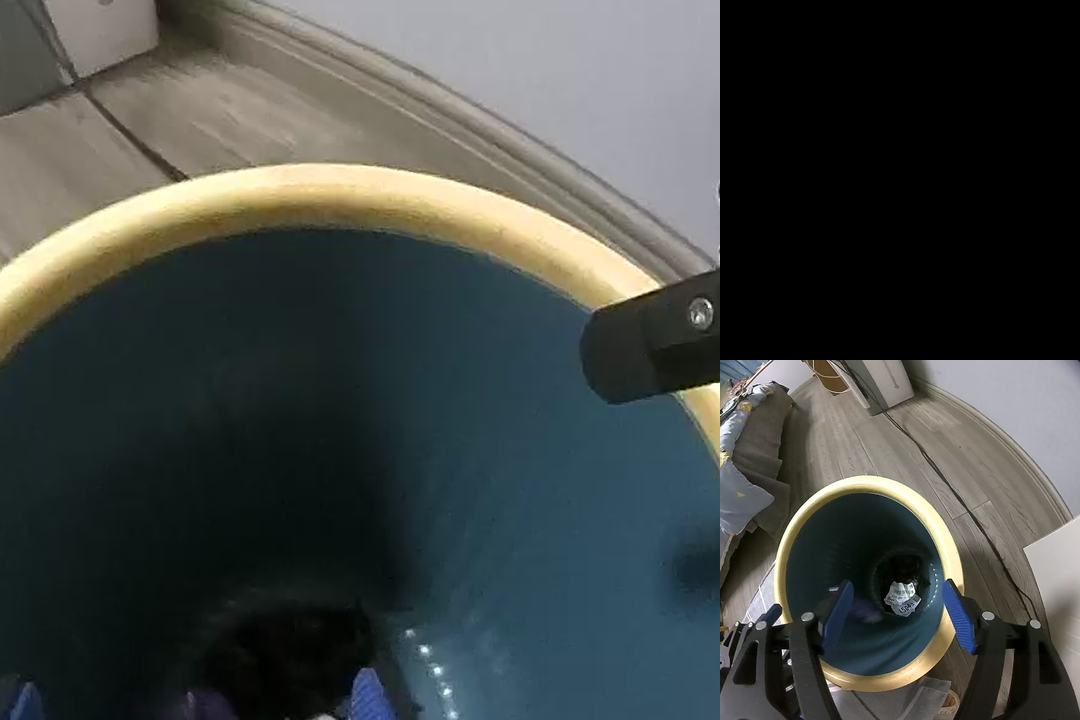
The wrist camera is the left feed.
Of the spot at pixel 32,45 and the spot at pixel 260,719, the one sitting further away is the spot at pixel 32,45.
Going straight from the spot at pixel 32,45 to the spot at pixel 16,48 covers 0.02 m.
From the lens, the spot at pixel 518,224 is about 0.24 m away.
